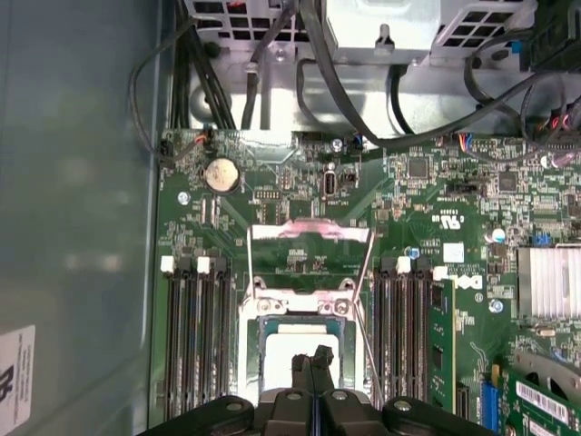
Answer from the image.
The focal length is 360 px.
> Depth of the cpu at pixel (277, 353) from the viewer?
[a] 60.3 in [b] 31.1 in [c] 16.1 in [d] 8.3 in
[d]
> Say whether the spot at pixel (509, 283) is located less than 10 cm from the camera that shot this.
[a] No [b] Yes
[a]
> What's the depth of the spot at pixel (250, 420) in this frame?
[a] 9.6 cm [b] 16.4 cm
[a]
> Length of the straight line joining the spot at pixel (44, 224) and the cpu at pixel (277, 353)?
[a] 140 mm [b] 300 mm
[a]
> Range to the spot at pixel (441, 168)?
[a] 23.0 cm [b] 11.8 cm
[a]
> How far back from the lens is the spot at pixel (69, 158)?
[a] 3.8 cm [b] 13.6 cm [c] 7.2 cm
[b]
